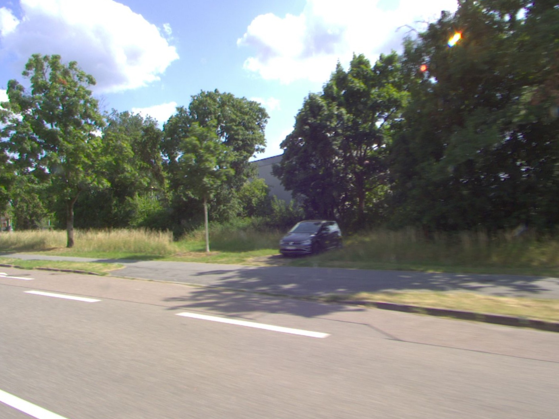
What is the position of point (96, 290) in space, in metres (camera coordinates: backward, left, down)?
(-10.58, 4.78, 2.06)

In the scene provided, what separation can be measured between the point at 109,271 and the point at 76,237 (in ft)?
63.0

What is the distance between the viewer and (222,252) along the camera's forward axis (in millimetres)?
20548

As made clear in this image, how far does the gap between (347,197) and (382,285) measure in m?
23.7

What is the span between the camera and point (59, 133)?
2815 centimetres

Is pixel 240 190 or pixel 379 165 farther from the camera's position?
pixel 240 190

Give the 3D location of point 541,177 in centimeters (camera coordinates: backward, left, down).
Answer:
(-1471, -1006, -118)

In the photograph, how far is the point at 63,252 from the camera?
2435cm

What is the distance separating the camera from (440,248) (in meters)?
14.1

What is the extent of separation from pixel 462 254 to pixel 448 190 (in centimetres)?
390

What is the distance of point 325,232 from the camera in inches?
713

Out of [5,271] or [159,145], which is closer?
[5,271]

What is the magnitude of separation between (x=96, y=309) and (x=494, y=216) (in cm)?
1730

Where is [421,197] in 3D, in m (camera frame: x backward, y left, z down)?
(-17.20, -6.29, -0.50)

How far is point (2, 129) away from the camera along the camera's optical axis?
86.5 feet

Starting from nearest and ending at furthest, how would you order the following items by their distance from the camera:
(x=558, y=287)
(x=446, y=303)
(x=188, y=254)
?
(x=446, y=303)
(x=558, y=287)
(x=188, y=254)

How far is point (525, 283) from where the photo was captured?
9.09 meters

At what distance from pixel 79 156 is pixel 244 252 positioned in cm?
1320

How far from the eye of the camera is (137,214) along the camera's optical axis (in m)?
50.0

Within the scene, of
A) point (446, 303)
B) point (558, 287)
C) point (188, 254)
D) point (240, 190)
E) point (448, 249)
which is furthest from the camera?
point (240, 190)

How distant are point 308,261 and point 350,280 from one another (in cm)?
490

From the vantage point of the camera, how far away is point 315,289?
32.5ft

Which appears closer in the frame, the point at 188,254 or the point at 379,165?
the point at 188,254
